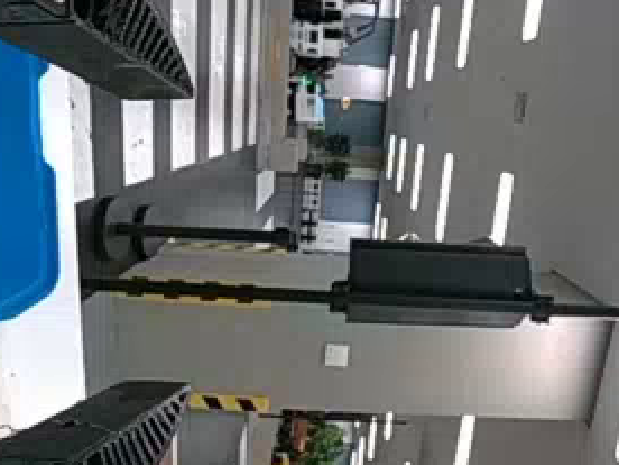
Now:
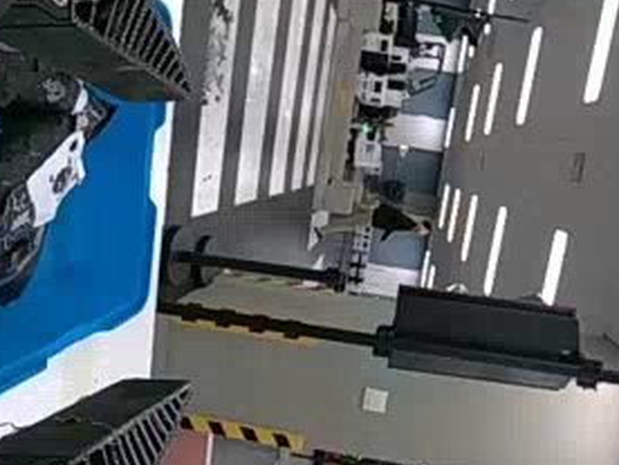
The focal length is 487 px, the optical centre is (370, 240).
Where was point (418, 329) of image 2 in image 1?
[373, 281]
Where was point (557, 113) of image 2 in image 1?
[497, 53]
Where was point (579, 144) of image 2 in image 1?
[520, 84]
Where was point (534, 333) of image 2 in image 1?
[488, 275]
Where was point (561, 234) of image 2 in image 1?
[507, 176]
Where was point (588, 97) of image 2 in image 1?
[526, 35]
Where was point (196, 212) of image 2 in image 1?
[129, 180]
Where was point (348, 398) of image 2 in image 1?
[310, 356]
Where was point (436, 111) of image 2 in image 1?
[376, 59]
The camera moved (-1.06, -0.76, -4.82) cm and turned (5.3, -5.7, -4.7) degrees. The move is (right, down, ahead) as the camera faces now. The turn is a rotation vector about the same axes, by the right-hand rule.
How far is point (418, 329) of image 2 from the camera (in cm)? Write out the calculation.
Same point in image 1: (373, 281)
Lens distortion: small
Without the rotation = (373, 281) rotated by (-5.3, 5.7, 4.7) degrees = (417, 329)
Shift in x = 417 - 418 = -1 px, too small to triangulate
Estimated depth: about 184.9 cm
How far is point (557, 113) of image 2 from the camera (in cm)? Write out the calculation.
Same point in image 1: (497, 53)
Lens distortion: small
Without the rotation = (497, 53) rotated by (-5.3, 5.7, 4.7) degrees = (559, 111)
Shift in x = 559 - 557 = 2 px, too small to triangulate
Estimated depth: about 535.2 cm
